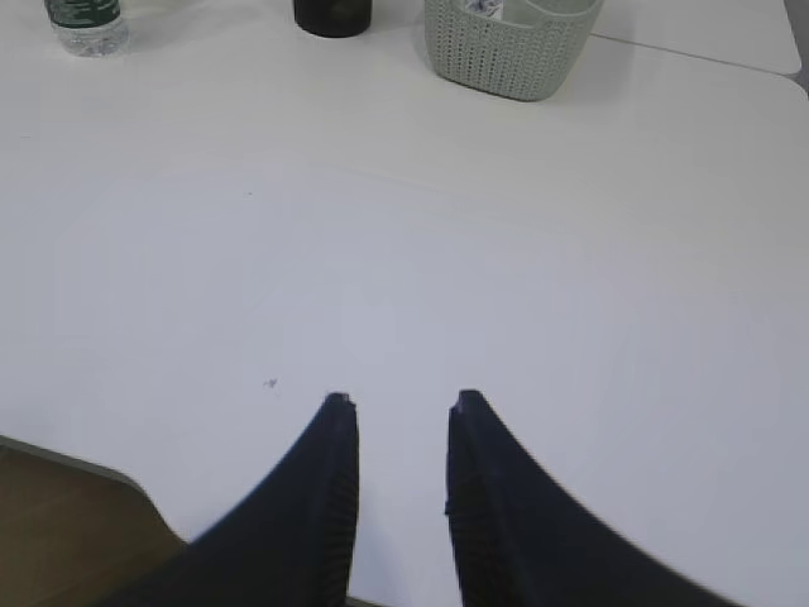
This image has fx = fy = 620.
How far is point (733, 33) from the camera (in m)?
0.689
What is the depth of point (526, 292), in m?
0.430
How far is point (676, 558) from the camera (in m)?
0.325
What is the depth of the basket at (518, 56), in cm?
55.0
